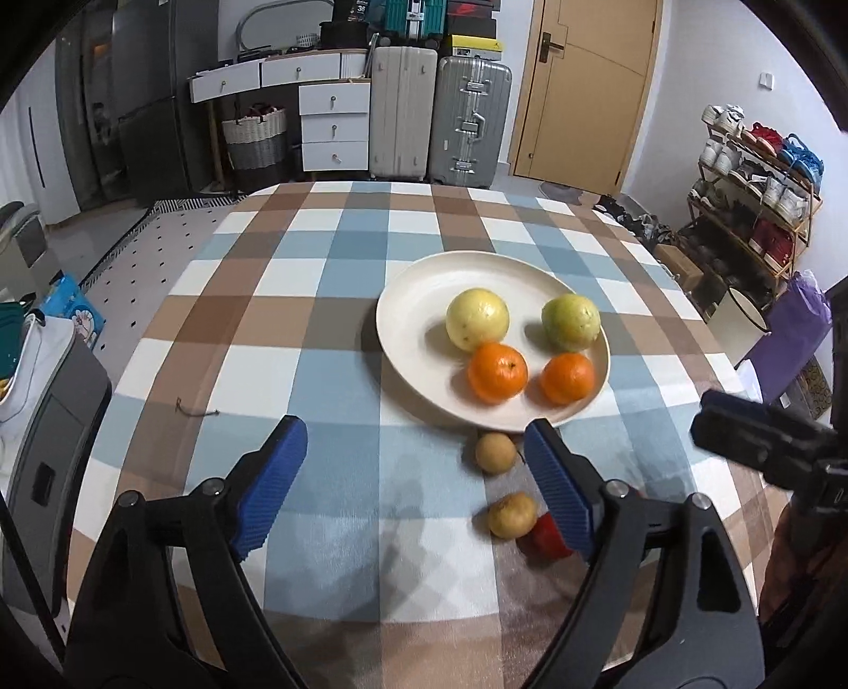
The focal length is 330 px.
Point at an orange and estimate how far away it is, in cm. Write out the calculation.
Position in the image: (496, 367)
Edges: (482, 344), (510, 397)
Size in the image = sqrt((510 - 482)^2 + (397 - 344)^2) = 60 px
Actual size: about 4.1 cm
Depth = focal length * actual size / size in the image = 330 * 4.1 / 60 = 22.5 cm
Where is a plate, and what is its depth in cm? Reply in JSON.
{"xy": [413, 302], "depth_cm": 28.9}
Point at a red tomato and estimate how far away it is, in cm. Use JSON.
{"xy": [546, 537], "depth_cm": 14.4}
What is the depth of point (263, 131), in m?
1.44
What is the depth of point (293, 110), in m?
1.56
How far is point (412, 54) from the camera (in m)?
1.16
